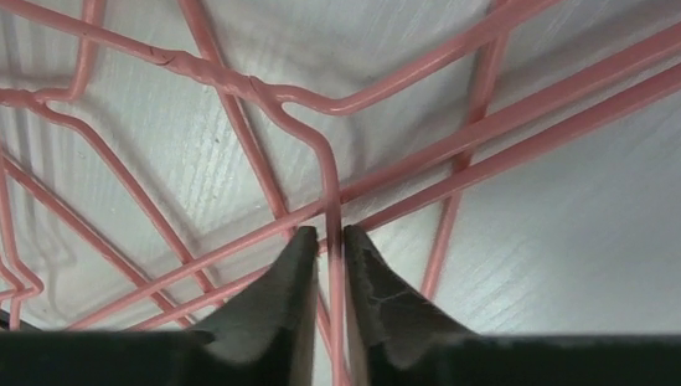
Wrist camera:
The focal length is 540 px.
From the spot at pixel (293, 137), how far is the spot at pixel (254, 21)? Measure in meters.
About 0.033 meters.

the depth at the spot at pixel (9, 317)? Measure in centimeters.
About 31.1 centimeters.

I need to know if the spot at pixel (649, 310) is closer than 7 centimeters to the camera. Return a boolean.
False

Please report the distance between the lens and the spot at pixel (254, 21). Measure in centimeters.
About 12.4 centimeters.

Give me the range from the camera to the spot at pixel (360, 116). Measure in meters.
About 0.133 meters.

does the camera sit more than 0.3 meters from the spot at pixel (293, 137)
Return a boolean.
False

